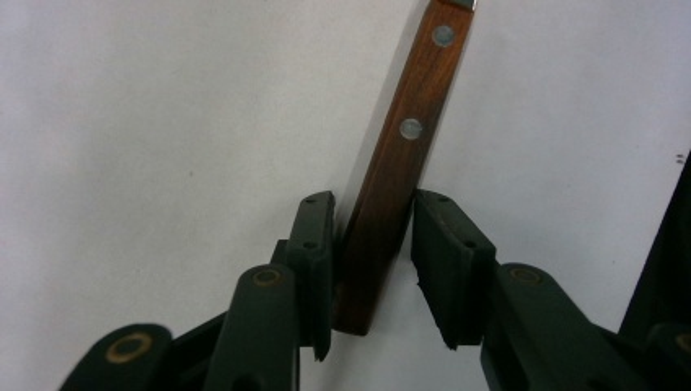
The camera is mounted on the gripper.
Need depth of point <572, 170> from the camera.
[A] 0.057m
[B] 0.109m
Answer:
B
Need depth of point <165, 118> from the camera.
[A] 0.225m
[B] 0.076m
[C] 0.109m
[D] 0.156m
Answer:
C
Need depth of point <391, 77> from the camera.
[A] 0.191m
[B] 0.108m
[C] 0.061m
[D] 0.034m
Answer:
B
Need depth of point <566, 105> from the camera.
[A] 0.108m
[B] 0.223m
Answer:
A
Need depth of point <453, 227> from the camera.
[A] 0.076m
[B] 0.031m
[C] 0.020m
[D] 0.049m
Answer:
A
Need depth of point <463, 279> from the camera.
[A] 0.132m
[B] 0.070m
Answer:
B
